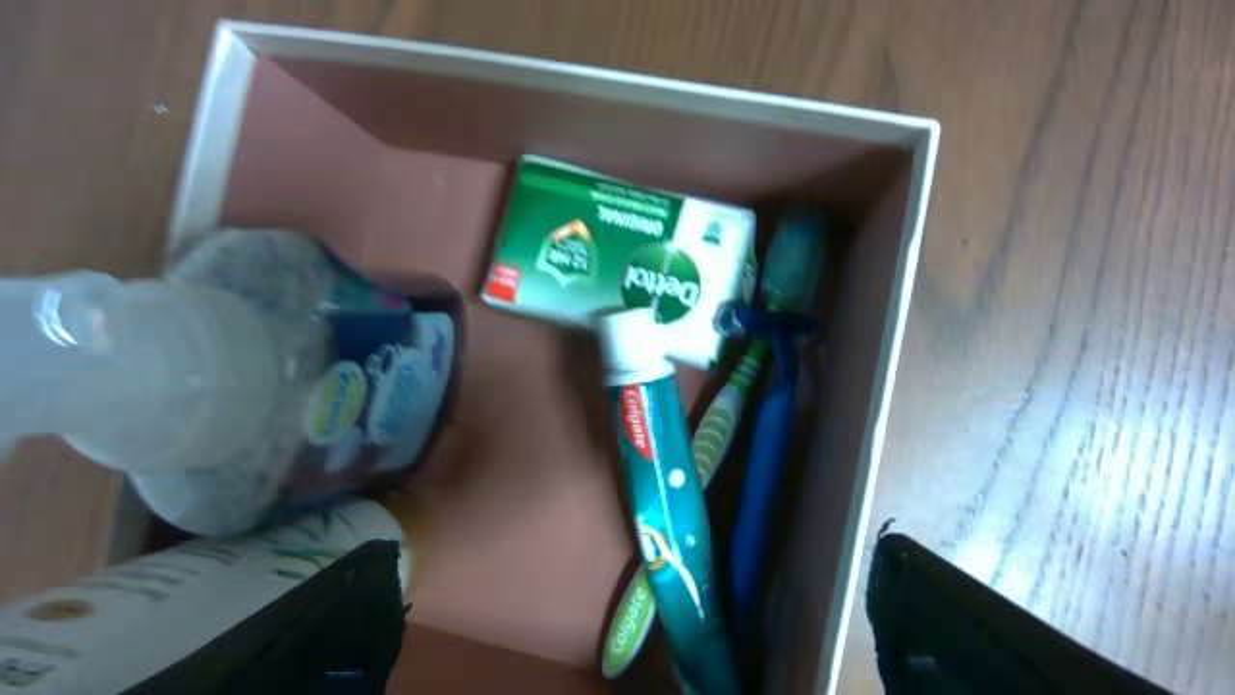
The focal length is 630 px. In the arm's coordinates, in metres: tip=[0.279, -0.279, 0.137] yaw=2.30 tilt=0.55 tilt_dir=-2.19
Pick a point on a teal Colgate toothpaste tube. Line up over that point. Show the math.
Teal Colgate toothpaste tube: pixel (653, 435)
Spot straight below the gripper: (663, 481)
Error right in the picture ≈ -0.004 m
Error up in the picture ≈ 0.014 m
Picture right, in the arm's axes = (cos(yaw), sin(yaw)) = (cos(2.30), sin(2.30)) = (-0.666, 0.746)
Picture up, in the arm's axes = (-sin(yaw), cos(yaw)) = (-0.746, -0.666)
Move = error right × picture right + error up × picture up = -0.004 × (-0.666, 0.746) + 0.014 × (-0.746, -0.666) = (-0.008, -0.012) m
New position = tip + move = (0.279, -0.279) + (-0.008, -0.012) = (0.271, -0.291) m
Distance to move = √((-0.008)² + (-0.012)²) = 0.014 m
Lined up before moving (within 0.02 m)? 0.014 < 0.02, so yes
